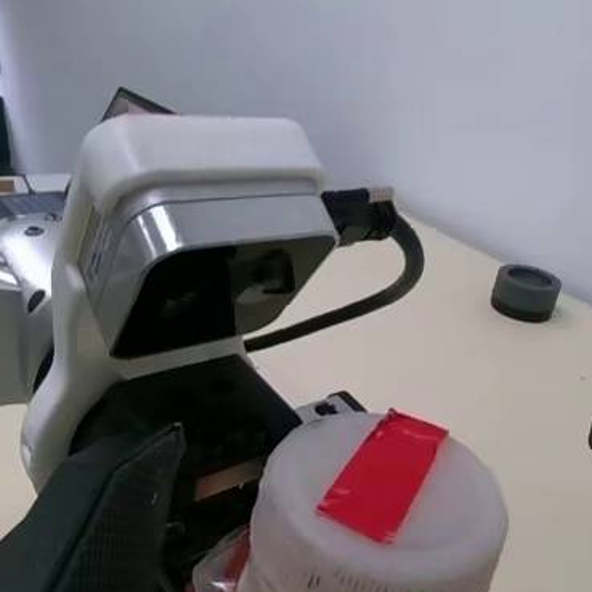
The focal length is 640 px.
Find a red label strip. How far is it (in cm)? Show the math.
Position in the image: (377, 485)
Opposite edges: (353, 457), (419, 490)
Apparent size = √((419 − 353)² + (490 − 457)²) = 74 px
True size ≈ 1.1 cm
Depth = focal length × true size ÷ apparent size = 640 × 1.1 ÷ 74 = 9.5 cm
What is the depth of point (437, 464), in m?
0.101
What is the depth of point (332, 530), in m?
0.089
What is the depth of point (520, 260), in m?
0.791
